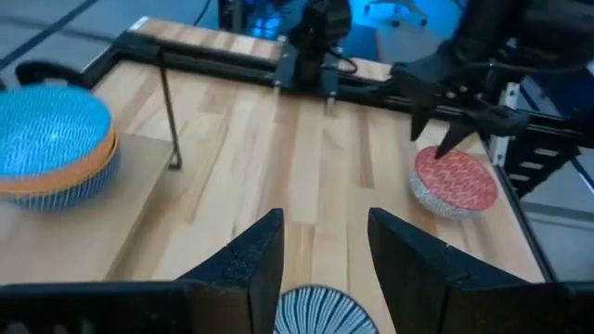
The width of the pink-red patterned bowl at (456, 181) is 126 millimeters.
When the pink-red patterned bowl at (456, 181) and the blue bowl at (51, 130) are compared by camera distance, the farther is the pink-red patterned bowl.
Looking through the camera, the blue-and-white patterned bowl at (319, 314) is about 293 millimeters away.
